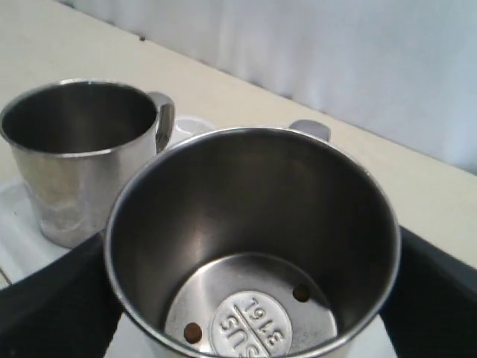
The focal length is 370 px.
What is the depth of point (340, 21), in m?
0.377
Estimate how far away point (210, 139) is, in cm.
12.0
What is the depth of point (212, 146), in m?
0.121
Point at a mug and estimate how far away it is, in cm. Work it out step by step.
Pixel: (80, 136)
Edges: (24, 180), (174, 118)
Apparent size = sqrt((174 - 24)^2 + (180 - 118)^2) = 162 px
Real size ≈ 10.4 cm
Depth = focal length * real size / apparent size = 370 * 10.4 / 162 = 23.8 cm
